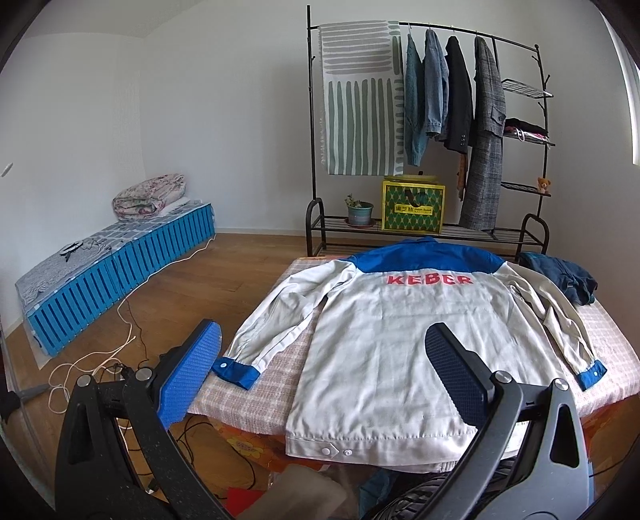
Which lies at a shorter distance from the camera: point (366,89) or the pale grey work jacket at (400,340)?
Weighing point (366,89) against the pale grey work jacket at (400,340) for camera distance, the nearer is the pale grey work jacket at (400,340).
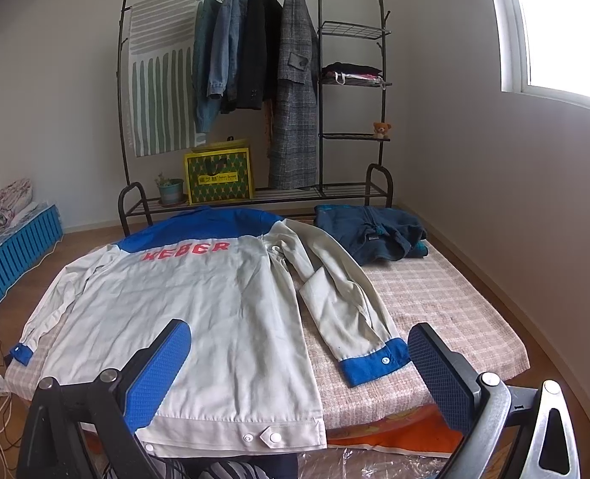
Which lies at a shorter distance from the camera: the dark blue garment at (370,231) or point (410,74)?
Weighing the dark blue garment at (370,231) against point (410,74) for camera distance, the nearer is the dark blue garment at (370,231).
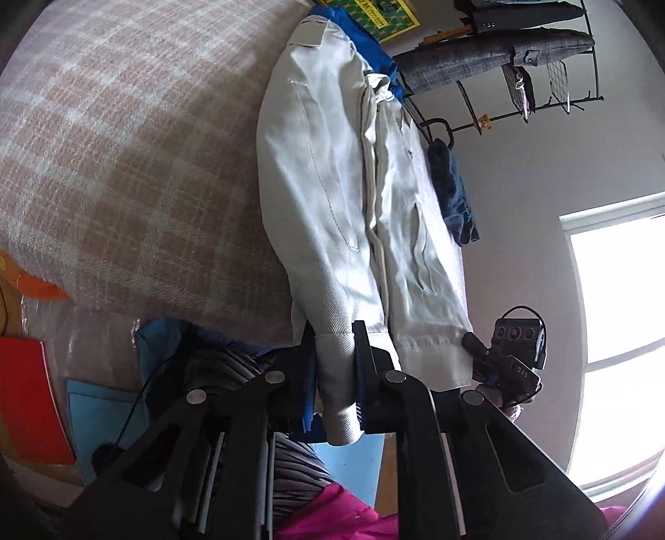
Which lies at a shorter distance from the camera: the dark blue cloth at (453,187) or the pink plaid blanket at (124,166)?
Weighing the dark blue cloth at (453,187) against the pink plaid blanket at (124,166) for camera distance, the nearer is the pink plaid blanket.
